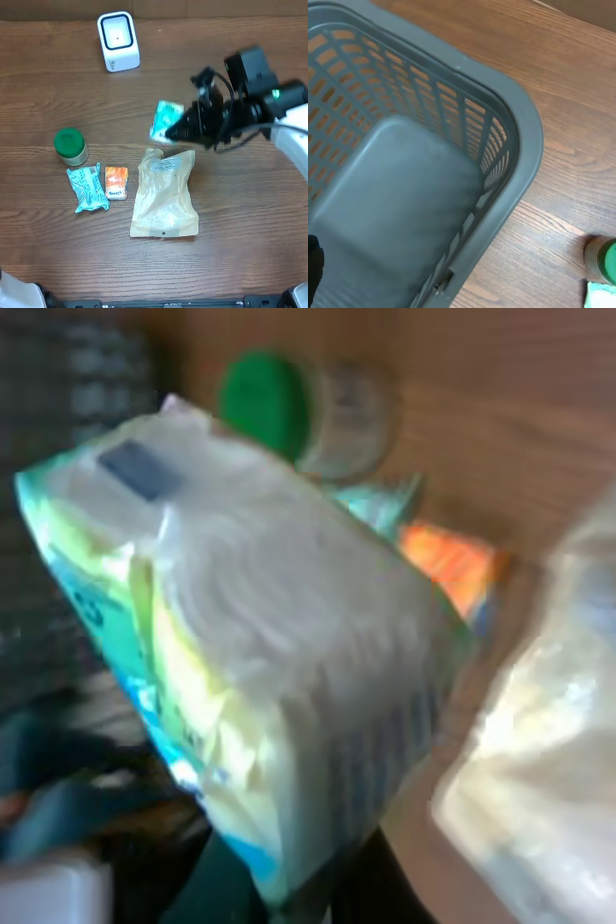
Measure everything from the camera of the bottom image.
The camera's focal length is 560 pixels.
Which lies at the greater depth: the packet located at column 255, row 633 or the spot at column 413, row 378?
It would be the spot at column 413, row 378.
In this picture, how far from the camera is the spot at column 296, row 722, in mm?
Estimated at 61mm.
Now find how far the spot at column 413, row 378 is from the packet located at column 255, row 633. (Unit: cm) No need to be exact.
roughly 30cm
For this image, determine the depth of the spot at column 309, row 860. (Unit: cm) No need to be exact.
It's 6cm away.
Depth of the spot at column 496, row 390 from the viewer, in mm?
Somewhere near 279mm.
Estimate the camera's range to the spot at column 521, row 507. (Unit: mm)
Roughly 279mm.
